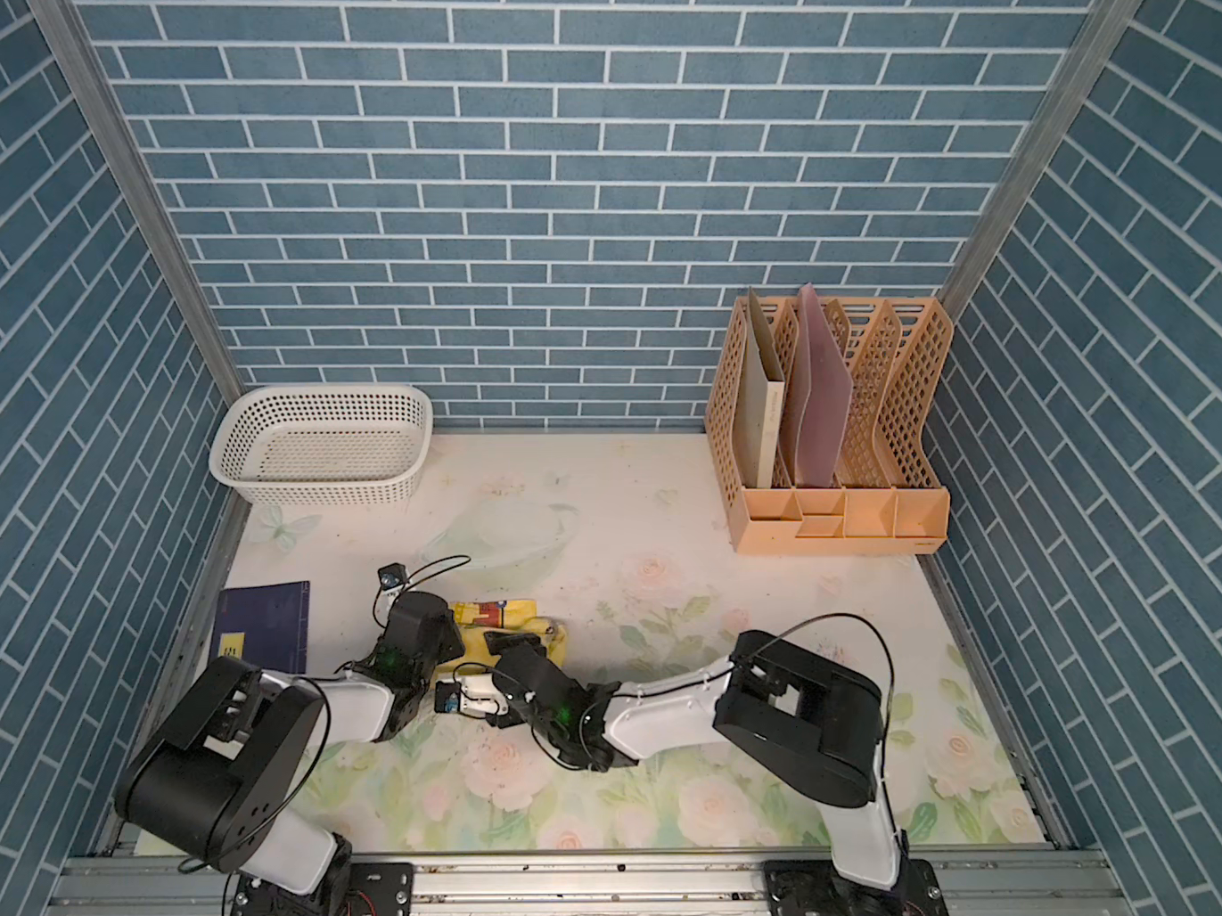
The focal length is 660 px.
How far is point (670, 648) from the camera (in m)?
0.967
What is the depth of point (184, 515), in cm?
103.5
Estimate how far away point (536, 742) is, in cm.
73.2
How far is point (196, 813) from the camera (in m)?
0.440
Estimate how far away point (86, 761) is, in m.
0.809
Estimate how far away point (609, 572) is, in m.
1.034
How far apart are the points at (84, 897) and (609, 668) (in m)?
0.690
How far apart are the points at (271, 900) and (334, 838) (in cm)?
18.5
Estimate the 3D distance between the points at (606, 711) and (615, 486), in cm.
52.6
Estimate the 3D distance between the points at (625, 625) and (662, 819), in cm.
26.5
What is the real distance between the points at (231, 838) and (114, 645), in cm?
55.7
